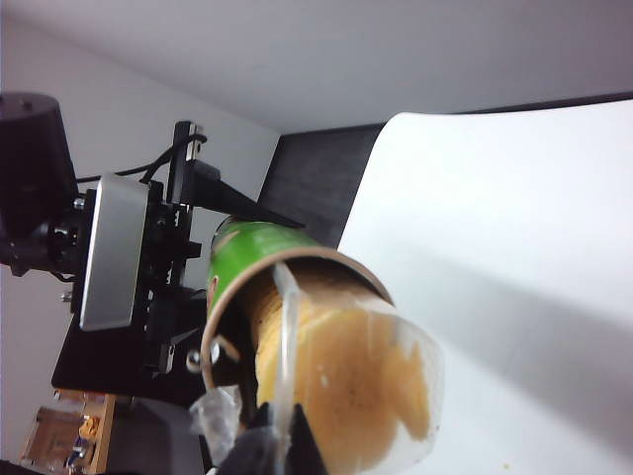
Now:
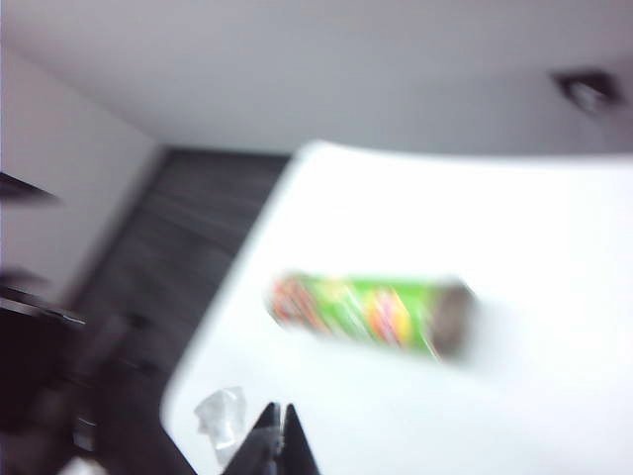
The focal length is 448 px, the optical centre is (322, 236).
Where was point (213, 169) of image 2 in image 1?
[323, 147]
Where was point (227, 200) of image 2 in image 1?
[339, 176]
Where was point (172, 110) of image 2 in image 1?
[275, 97]
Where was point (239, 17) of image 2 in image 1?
out of view
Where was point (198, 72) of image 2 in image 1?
[287, 54]
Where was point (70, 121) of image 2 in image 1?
hidden
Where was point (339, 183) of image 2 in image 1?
[417, 154]
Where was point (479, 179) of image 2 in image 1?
[583, 126]
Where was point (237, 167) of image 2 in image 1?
[345, 141]
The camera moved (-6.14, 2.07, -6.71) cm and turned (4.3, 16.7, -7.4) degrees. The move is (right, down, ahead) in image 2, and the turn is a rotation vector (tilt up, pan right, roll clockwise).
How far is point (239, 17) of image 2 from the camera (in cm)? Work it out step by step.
In image 1: out of view, so can't triangulate
Estimated depth ≈ 109.4 cm
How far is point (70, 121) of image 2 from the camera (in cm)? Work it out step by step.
In image 1: hidden, so can't triangulate
Estimated depth ≈ 255.1 cm
